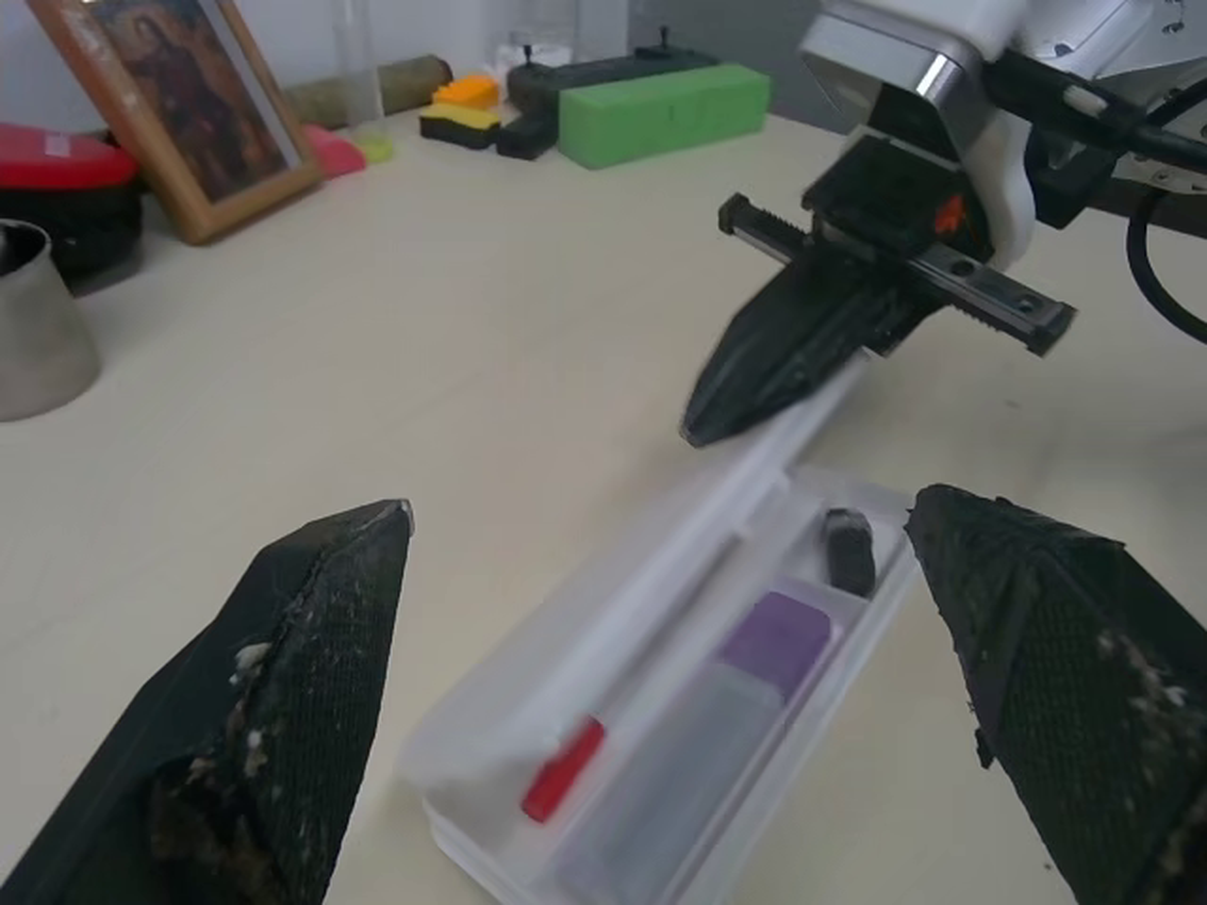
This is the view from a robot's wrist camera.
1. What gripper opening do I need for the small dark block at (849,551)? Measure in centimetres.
1.7 cm.
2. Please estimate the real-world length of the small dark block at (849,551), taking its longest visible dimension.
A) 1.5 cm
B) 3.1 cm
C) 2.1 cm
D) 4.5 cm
B
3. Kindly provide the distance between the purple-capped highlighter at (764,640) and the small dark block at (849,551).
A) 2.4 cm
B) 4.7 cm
B
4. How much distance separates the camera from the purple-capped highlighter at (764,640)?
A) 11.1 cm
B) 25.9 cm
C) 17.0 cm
B
